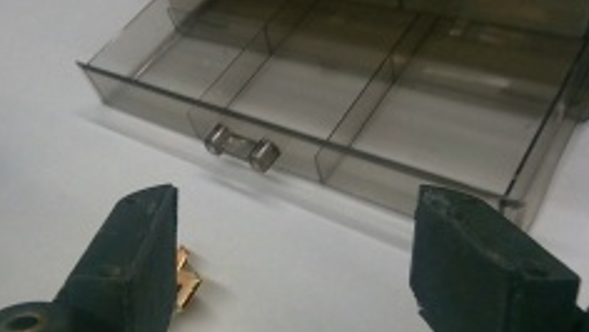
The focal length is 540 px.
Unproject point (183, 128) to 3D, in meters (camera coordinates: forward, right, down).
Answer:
(0.265, -0.055, -0.018)

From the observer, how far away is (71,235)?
0.240 metres

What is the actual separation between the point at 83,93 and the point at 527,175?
0.242m

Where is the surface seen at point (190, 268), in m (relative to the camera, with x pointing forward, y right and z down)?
(0.212, -0.041, 0.041)

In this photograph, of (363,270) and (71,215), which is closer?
(363,270)

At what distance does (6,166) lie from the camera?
28.3cm

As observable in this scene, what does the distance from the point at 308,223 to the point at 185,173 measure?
6.8 centimetres

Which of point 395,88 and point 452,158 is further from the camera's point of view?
point 395,88

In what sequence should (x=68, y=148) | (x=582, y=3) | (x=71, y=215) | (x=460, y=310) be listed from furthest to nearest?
(x=68, y=148) > (x=71, y=215) > (x=582, y=3) > (x=460, y=310)

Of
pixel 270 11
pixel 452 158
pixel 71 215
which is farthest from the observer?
pixel 270 11

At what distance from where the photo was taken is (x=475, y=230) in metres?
0.083

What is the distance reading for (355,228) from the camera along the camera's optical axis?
0.214 metres

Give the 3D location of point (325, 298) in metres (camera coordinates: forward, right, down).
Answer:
(0.197, 0.011, 0.048)

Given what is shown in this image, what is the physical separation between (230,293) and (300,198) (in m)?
0.051

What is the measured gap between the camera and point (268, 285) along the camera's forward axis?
204 mm

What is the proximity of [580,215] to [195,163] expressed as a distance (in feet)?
0.522

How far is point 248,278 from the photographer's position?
0.682 feet

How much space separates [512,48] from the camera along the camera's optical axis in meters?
0.262

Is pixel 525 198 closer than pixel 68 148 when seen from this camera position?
Yes

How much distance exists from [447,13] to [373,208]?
0.084 m

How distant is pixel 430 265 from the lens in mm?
92

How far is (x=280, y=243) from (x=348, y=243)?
0.087ft

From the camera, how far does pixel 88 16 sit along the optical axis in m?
0.376
